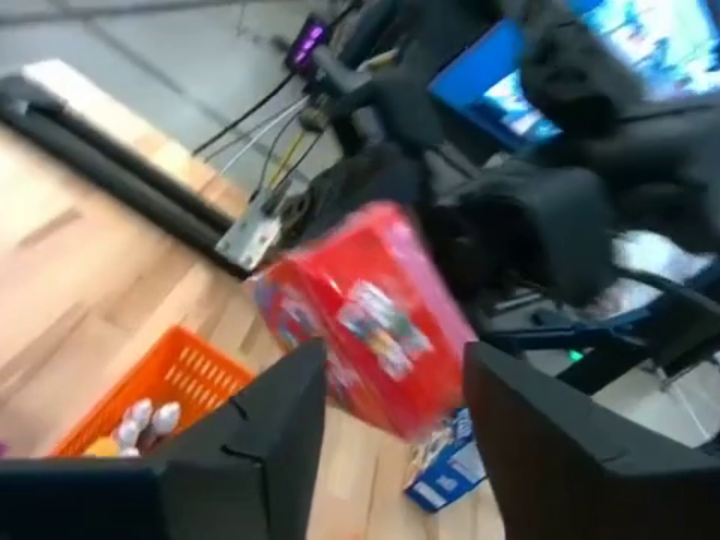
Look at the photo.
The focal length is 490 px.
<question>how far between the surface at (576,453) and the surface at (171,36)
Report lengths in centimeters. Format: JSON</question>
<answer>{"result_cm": 360.5}</answer>
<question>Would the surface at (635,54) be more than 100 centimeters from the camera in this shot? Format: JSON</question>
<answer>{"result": false}</answer>
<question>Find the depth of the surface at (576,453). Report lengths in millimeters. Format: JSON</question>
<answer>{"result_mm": 62}</answer>
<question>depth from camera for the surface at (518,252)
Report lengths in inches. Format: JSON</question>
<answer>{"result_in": 9.1}</answer>
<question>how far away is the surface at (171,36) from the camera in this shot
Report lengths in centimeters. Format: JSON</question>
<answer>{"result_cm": 309.0}</answer>
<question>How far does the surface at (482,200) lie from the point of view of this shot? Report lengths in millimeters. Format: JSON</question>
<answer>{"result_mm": 231}</answer>
